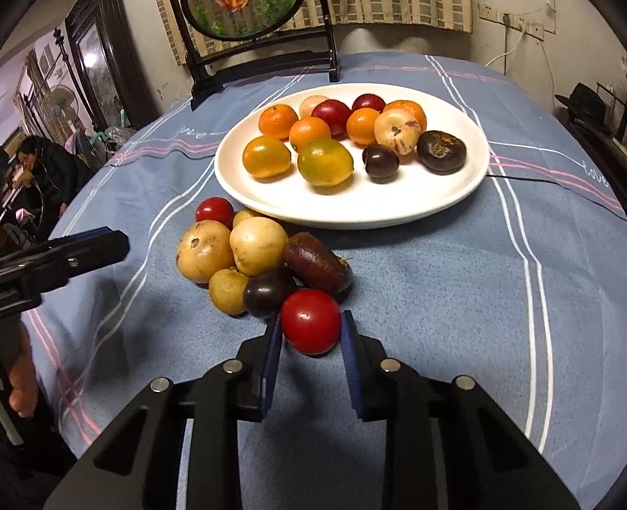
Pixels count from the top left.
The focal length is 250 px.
<question>Which is nearer to the camera, would you say: the spot at pixel <361, 350> or the spot at pixel <137, 146>?</question>
<answer>spot at pixel <361, 350></answer>
<question>distance from camera to the spot at pixel <329, 129>? Use centimetres.</question>
<answer>20.7</answer>
<question>Determine whether the spot at pixel <161, 169> or the spot at pixel <383, 125> is closer to the camera.</question>
<answer>spot at pixel <383, 125></answer>
<question>how far away is the spot at pixel <387, 315> from the camera in this shot
Use centimetres.</question>
<answer>12.9</answer>
<question>how far is the spot at pixel <387, 315> from the spot at pixel <329, 129> in real life
Use centimetres.</question>
<answer>16.8</answer>
<question>In three-dimensional space, how far apart are the spot at pixel <137, 146> and the spot at pixel <361, 350>? Use centimetres.</question>
<answer>54.9</answer>
<question>The spot at pixel <390, 140> closer than 10 cm to the lens? (yes/no)</question>
<answer>No</answer>
